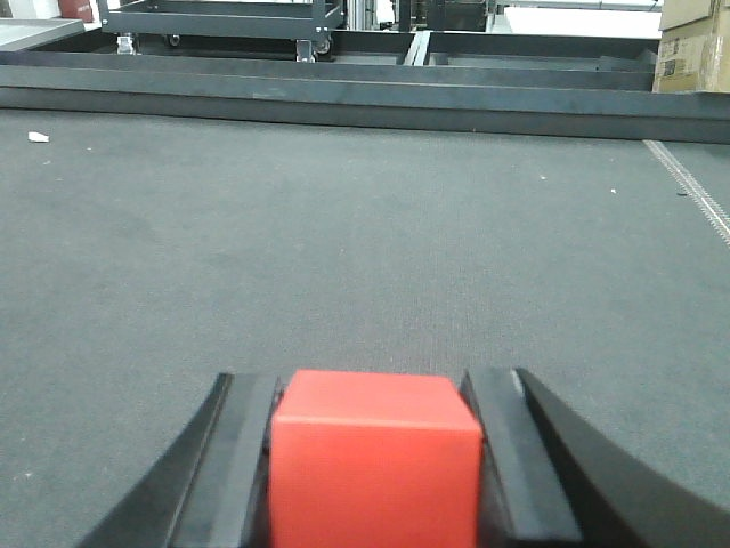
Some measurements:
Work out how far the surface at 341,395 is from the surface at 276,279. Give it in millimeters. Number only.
501
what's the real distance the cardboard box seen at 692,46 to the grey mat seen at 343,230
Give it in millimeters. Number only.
661
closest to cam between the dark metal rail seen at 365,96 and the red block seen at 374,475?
red block
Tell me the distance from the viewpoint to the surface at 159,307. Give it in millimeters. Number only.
551
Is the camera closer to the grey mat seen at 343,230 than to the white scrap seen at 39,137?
yes
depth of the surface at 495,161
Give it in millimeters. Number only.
854
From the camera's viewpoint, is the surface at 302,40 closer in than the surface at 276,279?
no
